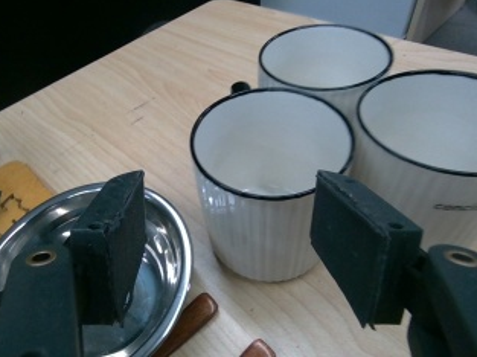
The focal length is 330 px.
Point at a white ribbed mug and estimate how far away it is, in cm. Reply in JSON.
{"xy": [270, 135], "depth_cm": 21.8}
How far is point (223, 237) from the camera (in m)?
0.197
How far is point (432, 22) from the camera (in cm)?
139.1
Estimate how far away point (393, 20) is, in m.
1.332
